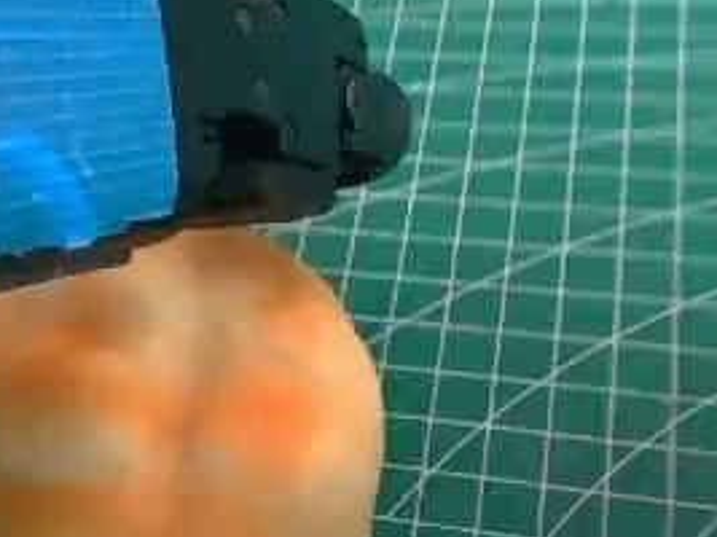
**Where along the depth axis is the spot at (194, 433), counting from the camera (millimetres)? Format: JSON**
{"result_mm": 129}

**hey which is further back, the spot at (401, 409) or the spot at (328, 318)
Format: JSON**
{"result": "spot at (401, 409)"}

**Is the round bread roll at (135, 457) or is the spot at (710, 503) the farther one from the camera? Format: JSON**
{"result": "spot at (710, 503)"}

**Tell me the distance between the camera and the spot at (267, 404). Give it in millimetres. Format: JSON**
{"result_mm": 132}

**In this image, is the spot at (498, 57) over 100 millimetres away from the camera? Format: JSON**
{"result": true}

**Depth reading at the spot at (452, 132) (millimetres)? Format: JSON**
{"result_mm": 216}

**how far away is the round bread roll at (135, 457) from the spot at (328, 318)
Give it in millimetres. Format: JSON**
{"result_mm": 34}

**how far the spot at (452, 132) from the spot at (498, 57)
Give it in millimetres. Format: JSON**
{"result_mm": 22}

